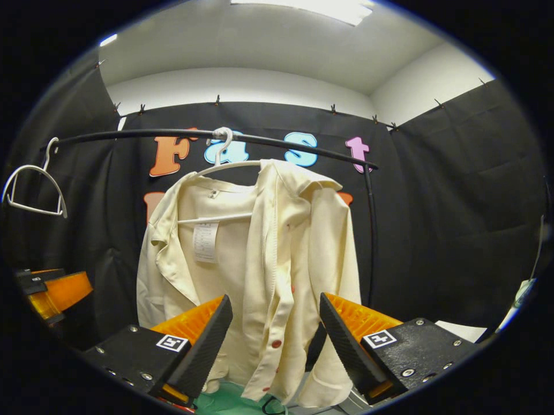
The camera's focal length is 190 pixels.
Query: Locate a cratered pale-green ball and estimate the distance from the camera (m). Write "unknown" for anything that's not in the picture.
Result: unknown
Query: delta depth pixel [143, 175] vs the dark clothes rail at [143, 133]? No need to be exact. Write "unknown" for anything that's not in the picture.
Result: 0.56 metres.
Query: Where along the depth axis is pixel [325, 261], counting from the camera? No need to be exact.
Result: 0.21 metres.
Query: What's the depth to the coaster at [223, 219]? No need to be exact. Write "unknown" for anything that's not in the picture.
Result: unknown
